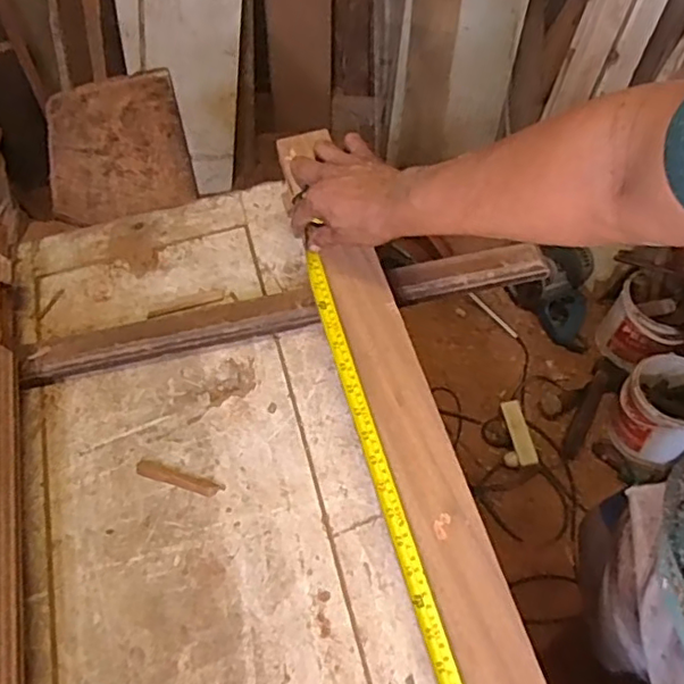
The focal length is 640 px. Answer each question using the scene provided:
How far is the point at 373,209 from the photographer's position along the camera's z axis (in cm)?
59.9

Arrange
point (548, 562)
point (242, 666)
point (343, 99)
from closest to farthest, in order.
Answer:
point (242, 666), point (548, 562), point (343, 99)

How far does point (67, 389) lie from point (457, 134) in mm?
1535

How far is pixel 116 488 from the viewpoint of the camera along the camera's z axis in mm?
661

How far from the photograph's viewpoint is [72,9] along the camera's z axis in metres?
1.426

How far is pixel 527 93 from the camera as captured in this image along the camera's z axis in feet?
6.384

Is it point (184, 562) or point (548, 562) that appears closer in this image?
point (184, 562)

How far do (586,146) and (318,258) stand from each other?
0.357m

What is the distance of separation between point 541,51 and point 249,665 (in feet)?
6.050

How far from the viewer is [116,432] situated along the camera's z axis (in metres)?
0.692

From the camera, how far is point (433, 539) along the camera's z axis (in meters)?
0.552

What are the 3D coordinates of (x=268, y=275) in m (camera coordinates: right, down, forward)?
(-0.090, -0.081, 0.786)

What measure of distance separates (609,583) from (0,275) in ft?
2.456

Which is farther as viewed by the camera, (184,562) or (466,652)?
(184,562)

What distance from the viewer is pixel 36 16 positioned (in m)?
1.458

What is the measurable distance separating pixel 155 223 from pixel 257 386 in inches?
11.37

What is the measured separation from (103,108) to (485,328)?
3.474 ft

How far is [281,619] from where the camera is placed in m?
0.588

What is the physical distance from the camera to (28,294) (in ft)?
2.592

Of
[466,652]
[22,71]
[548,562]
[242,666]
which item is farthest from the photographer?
[22,71]

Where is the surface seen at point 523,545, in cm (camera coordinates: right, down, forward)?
(38.3, 43.1, 135.6)

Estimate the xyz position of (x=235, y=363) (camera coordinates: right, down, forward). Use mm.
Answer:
(-120, 24, 724)
